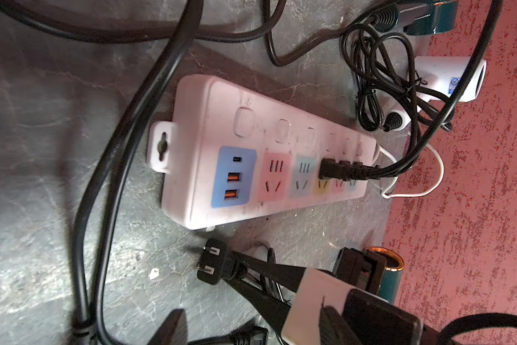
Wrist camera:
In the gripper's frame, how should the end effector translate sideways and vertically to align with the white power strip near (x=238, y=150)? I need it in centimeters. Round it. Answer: 1 left, 3 up
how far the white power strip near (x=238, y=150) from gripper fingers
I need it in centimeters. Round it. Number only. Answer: 9
